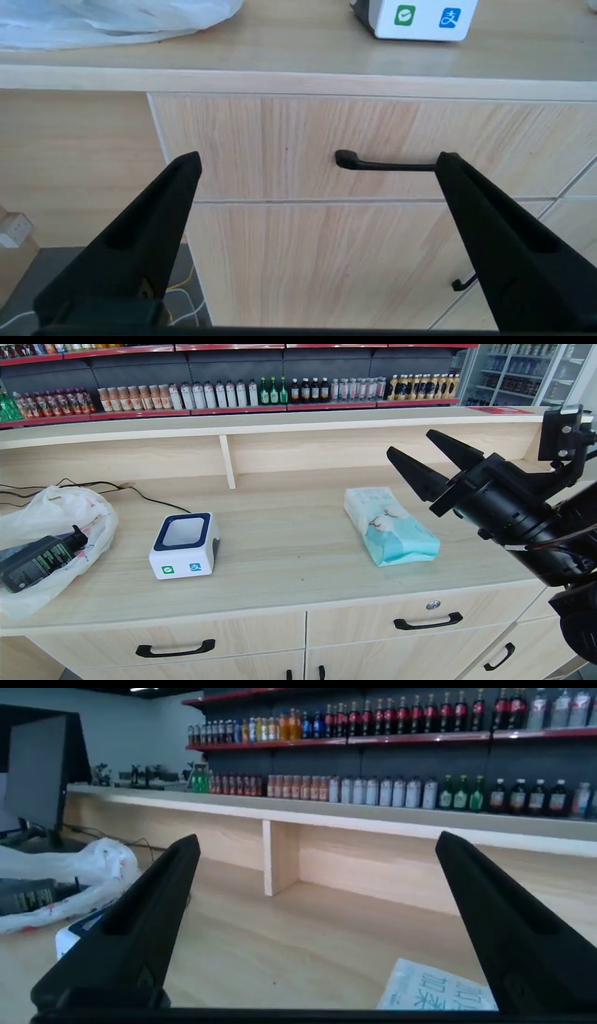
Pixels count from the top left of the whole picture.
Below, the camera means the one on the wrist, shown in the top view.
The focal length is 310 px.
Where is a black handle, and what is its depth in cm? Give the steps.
Location: (387, 165)
Edges: (334, 157), (422, 171)
Size in the image = sqrt((422 - 334)**2 + (171 - 157)**2) = 89 px
Physical size ~ 8.7 cm
Distance = focal length * physical size / size in the image = 310 * 8.7 / 89 = 30.3 cm
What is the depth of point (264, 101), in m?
0.246
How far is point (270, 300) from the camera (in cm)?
49.6
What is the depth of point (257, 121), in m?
0.258
